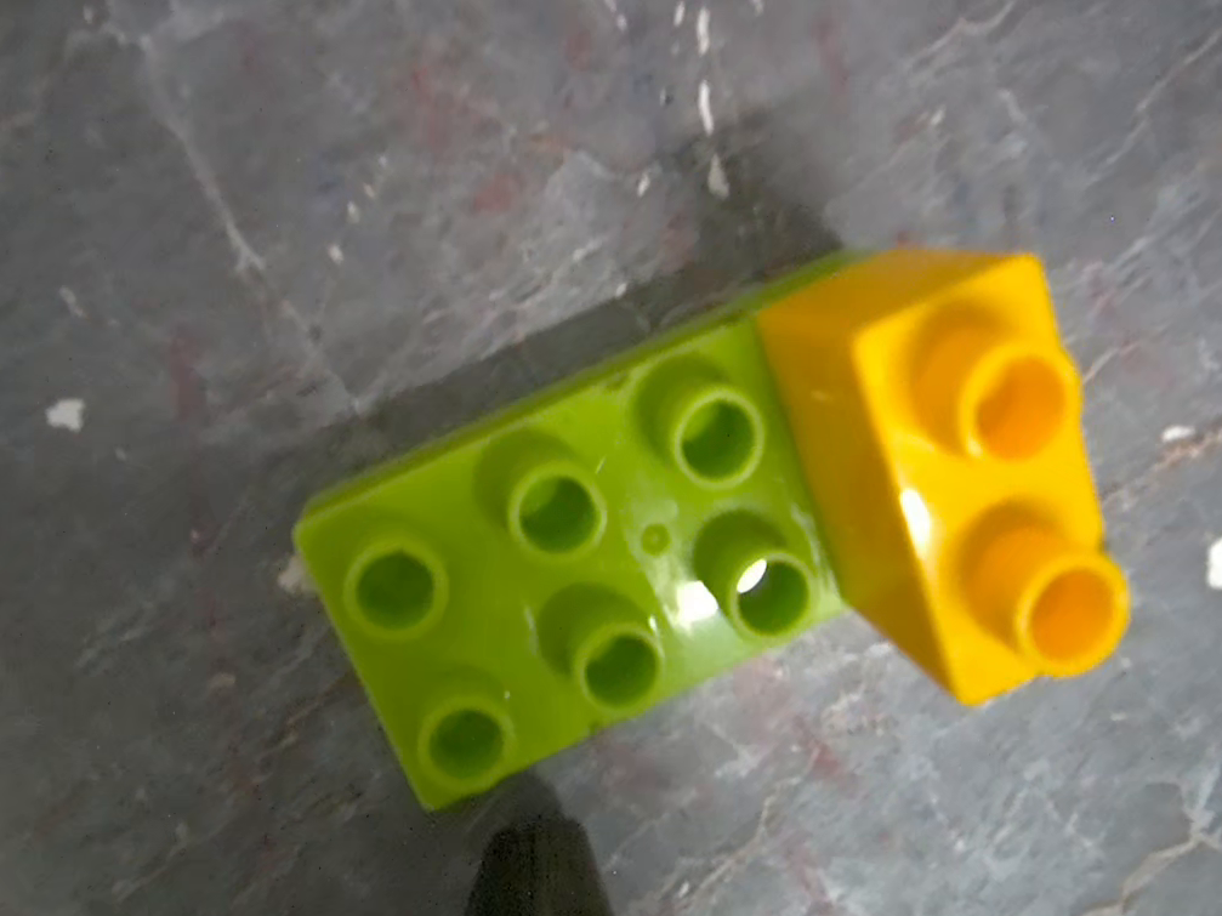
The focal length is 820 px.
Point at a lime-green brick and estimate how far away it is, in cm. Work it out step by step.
Pixel: (583, 552)
Opposite edges: (557, 386), (696, 683)
Span in the image = sqrt((696 - 557)**2 + (683 - 386)**2) = 328 px
Actual span ~ 3.1 cm
Distance = focal length * actual span / span in the image = 820 * 3.1 / 328 = 7.8 cm
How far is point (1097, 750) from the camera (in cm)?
10.4
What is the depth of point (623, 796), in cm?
9.6
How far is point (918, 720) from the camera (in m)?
0.100
